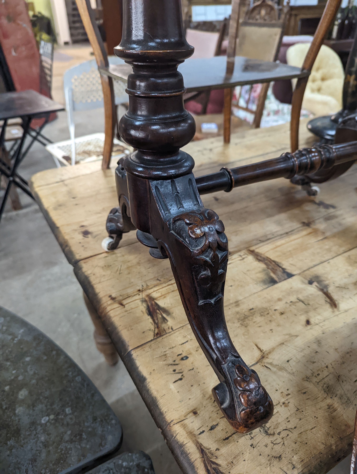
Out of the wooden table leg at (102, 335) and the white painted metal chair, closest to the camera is the wooden table leg.
